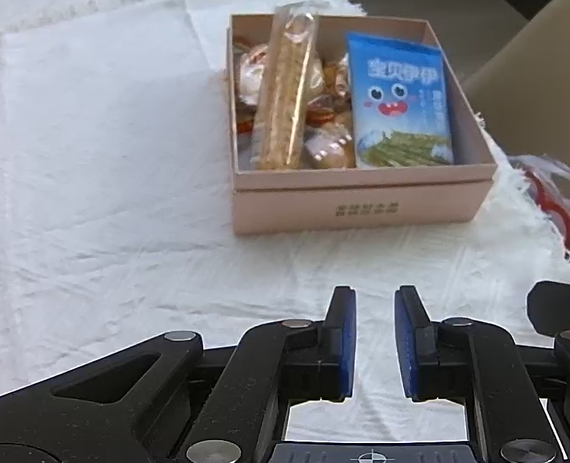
Could you check which is nearer to the camera, the surface at [352, 277] or the surface at [154, 0]?
[A] the surface at [352, 277]
[B] the surface at [154, 0]
Answer: A
The blue seaweed snack packet seen at [404, 102] — depth?
[A] 17 inches
[B] 11 inches
Answer: A
Which is farther from the spot the photo was taken from, the pink cardboard box seen at [362, 201] or the surface at [566, 379]?
[A] the pink cardboard box seen at [362, 201]
[B] the surface at [566, 379]
Answer: A
Estimate how far the pink cardboard box seen at [362, 201] lies from the surface at [90, 342] in the physical scene.
[A] 9 inches
[B] 18 inches
Answer: A
What's the as-the-crow-flies distance from the surface at [352, 277] to the blue seaweed snack packet seen at [404, 102]?
[A] 40 inches
[B] 11 inches
[C] 6 inches
[D] 21 inches
Answer: C
Say how far the surface at [154, 0] is from the surface at [50, 258].
[A] 22 inches
[B] 13 inches
[C] 35 inches
[D] 8 inches
Answer: B
camera to the surface at [282, 122] distance pls
[A] 49 inches
[B] 34 inches
[C] 16 inches
[D] 23 inches
Answer: C
